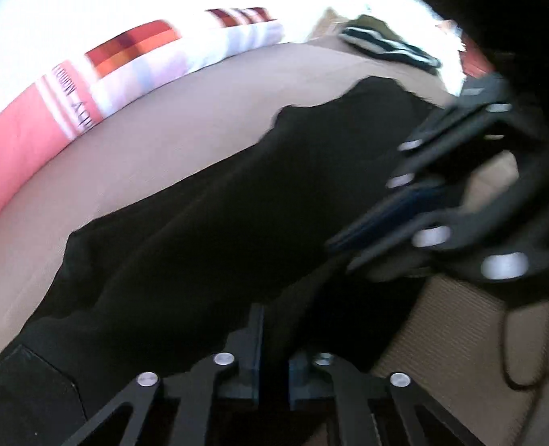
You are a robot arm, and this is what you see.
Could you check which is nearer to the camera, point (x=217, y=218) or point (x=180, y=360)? Looking at point (x=217, y=218) and point (x=180, y=360), what sits nearer the lens is point (x=180, y=360).
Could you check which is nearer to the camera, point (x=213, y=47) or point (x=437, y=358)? Looking at point (x=213, y=47) and point (x=437, y=358), what sits nearer the lens is point (x=437, y=358).
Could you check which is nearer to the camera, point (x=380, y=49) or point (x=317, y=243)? Looking at point (x=380, y=49) and point (x=317, y=243), what sits nearer the lens is point (x=317, y=243).
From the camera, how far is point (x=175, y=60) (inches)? Measured from the camera, point (x=175, y=60) is 15.0 inches away.
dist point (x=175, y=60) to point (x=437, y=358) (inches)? The straight-line distance between point (x=175, y=60) and point (x=437, y=358) is 22.5 inches.
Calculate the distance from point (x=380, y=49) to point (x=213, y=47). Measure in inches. Measured point to point, point (x=380, y=49) and point (x=213, y=47) are 21.7 inches apart.
